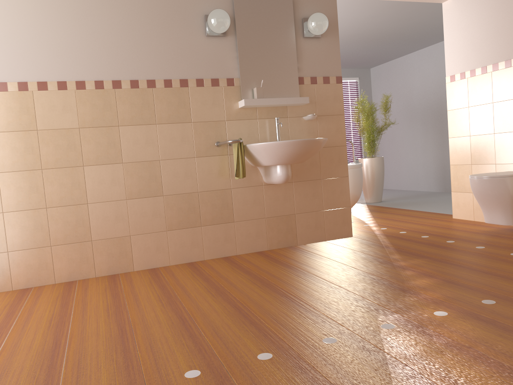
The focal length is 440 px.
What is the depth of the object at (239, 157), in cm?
334.7
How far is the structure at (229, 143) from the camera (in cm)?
332.3
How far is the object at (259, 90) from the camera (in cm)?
348.0
